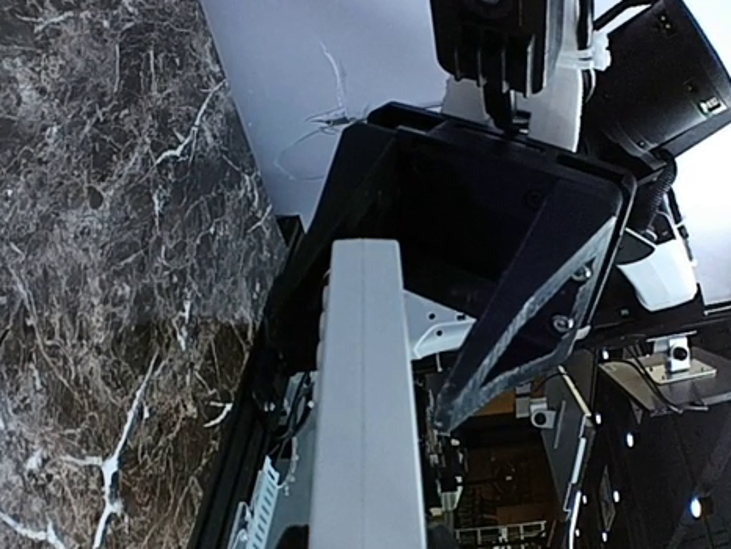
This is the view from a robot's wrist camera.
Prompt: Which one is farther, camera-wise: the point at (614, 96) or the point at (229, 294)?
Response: point at (229, 294)

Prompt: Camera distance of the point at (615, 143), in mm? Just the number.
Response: 219

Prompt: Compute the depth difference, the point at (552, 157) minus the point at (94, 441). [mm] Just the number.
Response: -125

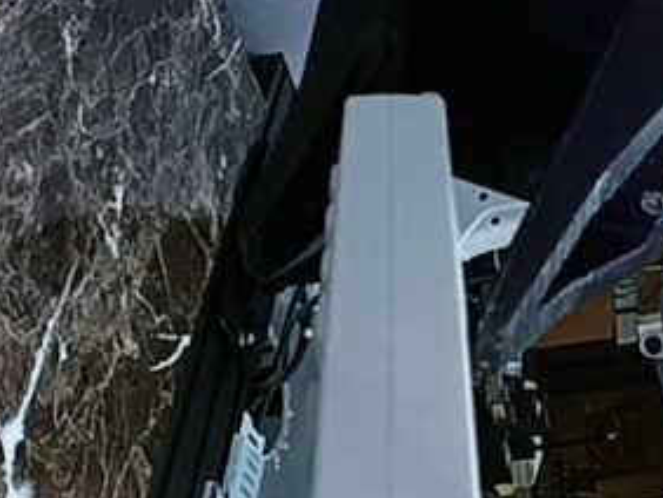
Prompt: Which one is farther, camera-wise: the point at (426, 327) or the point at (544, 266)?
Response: point at (544, 266)

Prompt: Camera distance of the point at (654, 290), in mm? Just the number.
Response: 975

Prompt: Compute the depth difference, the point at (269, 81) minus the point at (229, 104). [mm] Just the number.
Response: 105

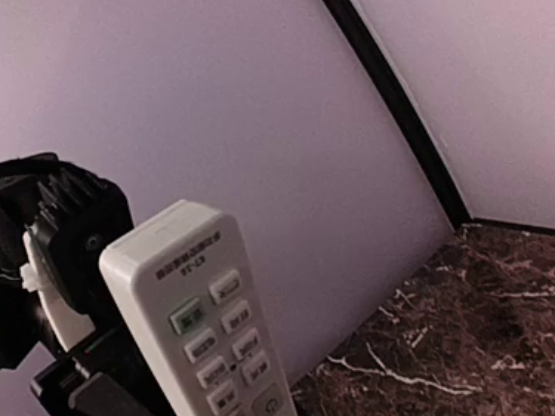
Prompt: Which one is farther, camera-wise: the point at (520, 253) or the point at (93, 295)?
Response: point at (520, 253)

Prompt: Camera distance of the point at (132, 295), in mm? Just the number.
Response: 120

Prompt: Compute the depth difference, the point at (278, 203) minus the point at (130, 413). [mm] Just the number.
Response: 616

